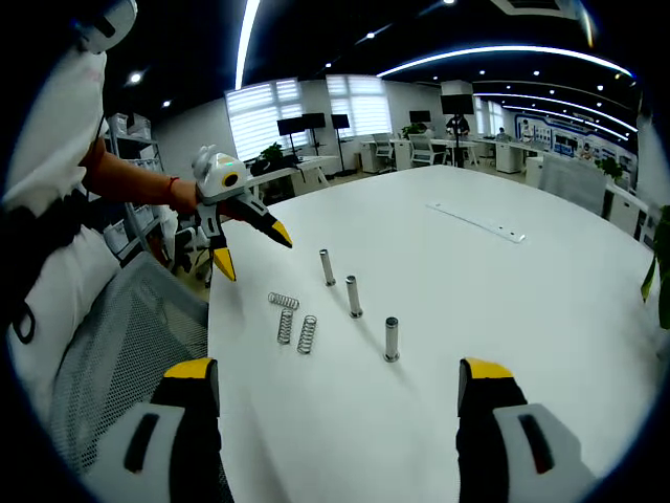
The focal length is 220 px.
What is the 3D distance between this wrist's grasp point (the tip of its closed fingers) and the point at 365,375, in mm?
101

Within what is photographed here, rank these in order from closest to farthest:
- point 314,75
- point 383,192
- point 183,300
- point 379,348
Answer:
point 379,348 → point 183,300 → point 383,192 → point 314,75

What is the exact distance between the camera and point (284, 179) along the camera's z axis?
313.6cm

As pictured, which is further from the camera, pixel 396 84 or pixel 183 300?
pixel 396 84

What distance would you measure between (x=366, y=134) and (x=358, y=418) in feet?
18.353

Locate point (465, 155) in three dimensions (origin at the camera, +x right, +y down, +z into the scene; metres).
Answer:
(2.630, -2.167, 3.692)

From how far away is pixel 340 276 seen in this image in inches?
14.36

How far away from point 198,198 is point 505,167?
19.303ft

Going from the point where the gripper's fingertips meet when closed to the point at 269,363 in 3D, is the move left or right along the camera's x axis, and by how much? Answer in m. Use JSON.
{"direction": "left", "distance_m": 0.087}

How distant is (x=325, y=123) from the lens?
13.337ft

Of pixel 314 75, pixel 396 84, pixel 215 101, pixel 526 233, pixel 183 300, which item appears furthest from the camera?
pixel 396 84

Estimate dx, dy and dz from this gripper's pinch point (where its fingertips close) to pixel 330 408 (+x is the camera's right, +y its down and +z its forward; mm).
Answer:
(-13, 82, 53)

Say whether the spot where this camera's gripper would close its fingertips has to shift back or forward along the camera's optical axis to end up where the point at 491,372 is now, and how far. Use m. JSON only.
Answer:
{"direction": "back", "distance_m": 0.052}

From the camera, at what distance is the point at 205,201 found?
0.282m

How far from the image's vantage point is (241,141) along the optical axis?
3.741 metres

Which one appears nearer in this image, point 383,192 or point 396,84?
point 383,192

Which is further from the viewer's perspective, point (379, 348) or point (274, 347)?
point (274, 347)

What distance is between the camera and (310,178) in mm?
2950

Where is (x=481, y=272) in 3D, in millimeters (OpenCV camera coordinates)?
(229, 22, 303)

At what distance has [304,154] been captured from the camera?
4.383 meters

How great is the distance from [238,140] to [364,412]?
15.902 feet

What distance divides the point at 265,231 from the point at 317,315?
167 mm

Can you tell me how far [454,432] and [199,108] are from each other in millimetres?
5288

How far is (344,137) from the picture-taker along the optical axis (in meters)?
4.572

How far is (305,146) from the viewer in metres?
4.321

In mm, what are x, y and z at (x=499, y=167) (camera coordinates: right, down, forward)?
(3907, -2247, 3972)

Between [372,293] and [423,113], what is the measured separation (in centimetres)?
634.1
